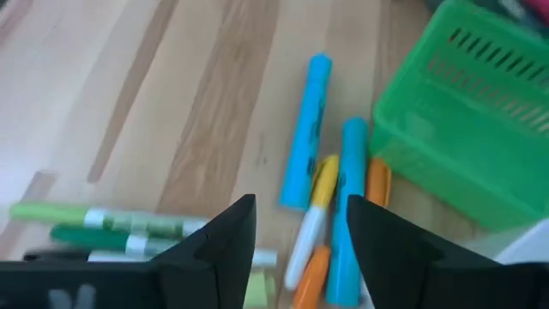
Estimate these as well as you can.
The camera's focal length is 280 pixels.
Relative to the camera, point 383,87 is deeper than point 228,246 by 15.0 cm.
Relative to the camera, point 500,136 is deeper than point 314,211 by 3.1 cm.
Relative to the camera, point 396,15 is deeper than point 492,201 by 9.7 cm.
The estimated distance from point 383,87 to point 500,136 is 9.2 cm.
